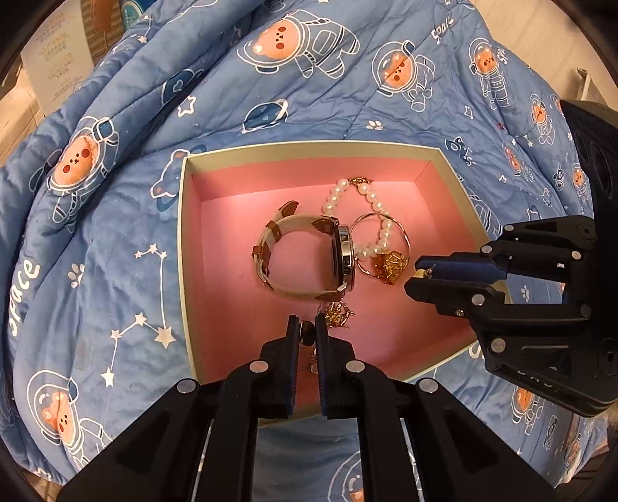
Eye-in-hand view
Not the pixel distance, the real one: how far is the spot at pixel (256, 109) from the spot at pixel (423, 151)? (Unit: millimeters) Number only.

158

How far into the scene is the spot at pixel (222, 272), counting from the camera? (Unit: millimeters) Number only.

148

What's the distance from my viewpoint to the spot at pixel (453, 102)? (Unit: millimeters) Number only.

243

